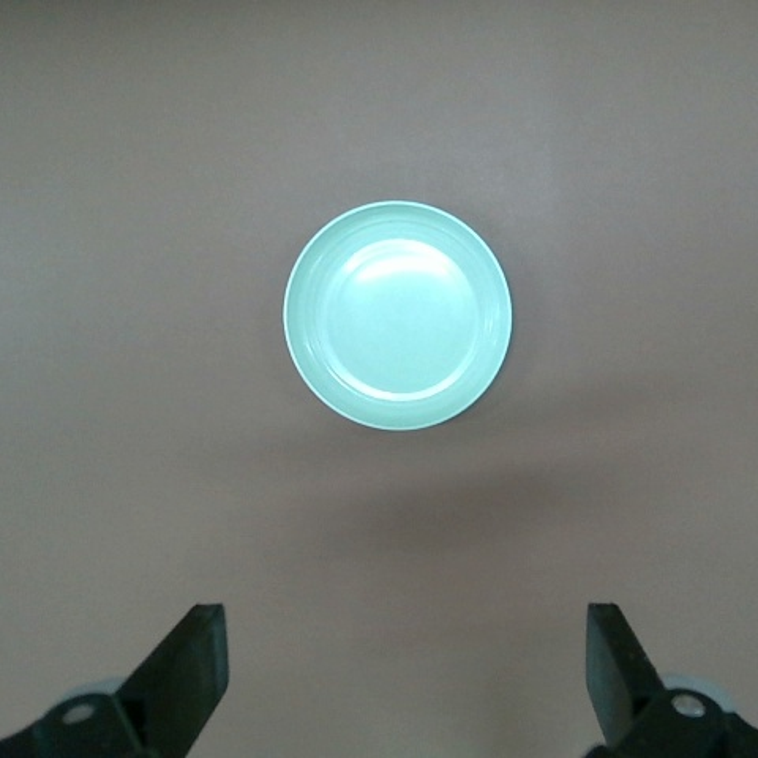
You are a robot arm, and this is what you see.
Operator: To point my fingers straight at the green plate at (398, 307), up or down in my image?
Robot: Head up to aim at the green plate at (398, 307).
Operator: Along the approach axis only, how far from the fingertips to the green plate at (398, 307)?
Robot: About 39.2 centimeters.
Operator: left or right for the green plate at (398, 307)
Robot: It's left for the green plate at (398, 307).
